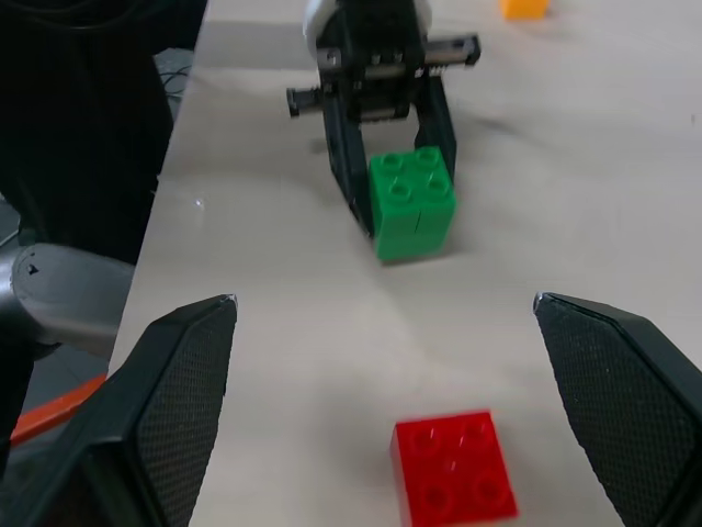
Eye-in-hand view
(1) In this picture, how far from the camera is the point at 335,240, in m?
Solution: 0.204 m
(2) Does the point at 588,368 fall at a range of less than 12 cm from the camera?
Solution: yes
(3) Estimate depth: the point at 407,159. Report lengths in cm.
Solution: 18.5 cm
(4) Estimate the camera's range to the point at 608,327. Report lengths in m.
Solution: 0.077 m
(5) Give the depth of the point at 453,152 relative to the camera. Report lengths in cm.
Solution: 20.9 cm
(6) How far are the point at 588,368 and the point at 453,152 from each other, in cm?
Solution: 14.7 cm
